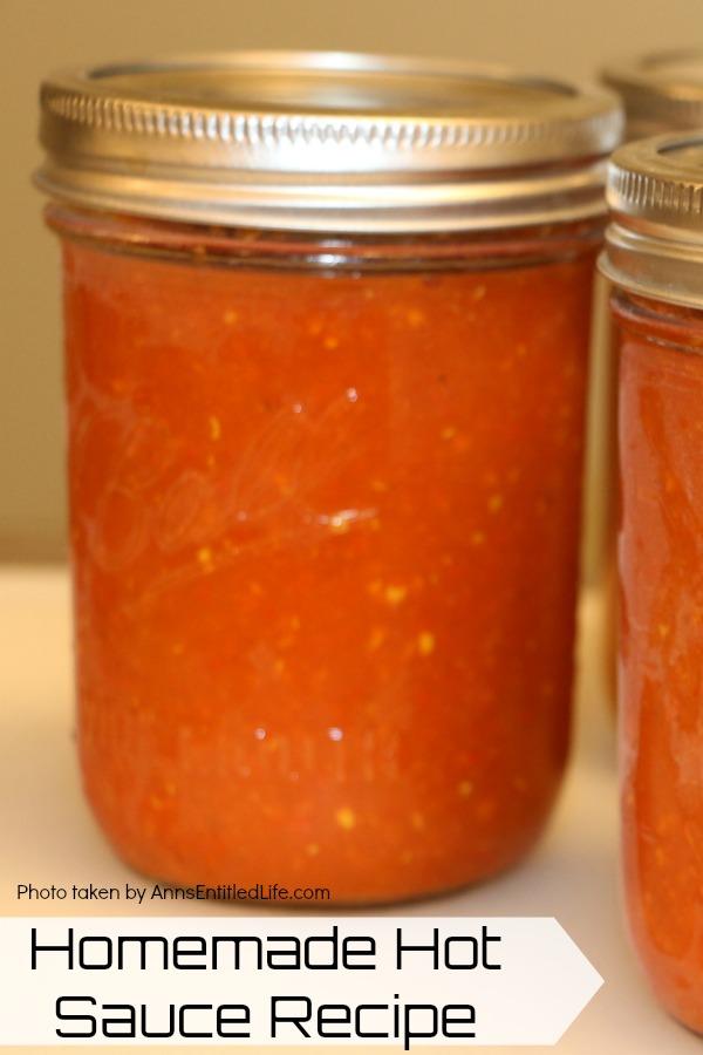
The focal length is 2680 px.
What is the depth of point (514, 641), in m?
0.436
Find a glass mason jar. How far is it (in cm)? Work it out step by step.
Pixel: (326, 457)
Endpoints: (326, 59), (338, 897)
Apparent size = sqrt((338 - 326)^2 + (897 - 59)^2) = 838 px
Actual size ≈ 13.2 cm
Depth = focal length * actual size / apparent size = 2680 * 13.2 / 838 = 42.2 cm
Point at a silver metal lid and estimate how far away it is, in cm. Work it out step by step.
Pixel: (327, 141)
Endpoints: (41, 136), (608, 150)
Apparent size = sqrt((608 - 41)^2 + (150 - 136)^2) = 567 px
Actual size ≈ 8.7 cm
Depth = focal length * actual size / apparent size = 2680 * 8.7 / 567 = 41.1 cm
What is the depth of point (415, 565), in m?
0.422
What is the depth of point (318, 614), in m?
0.421
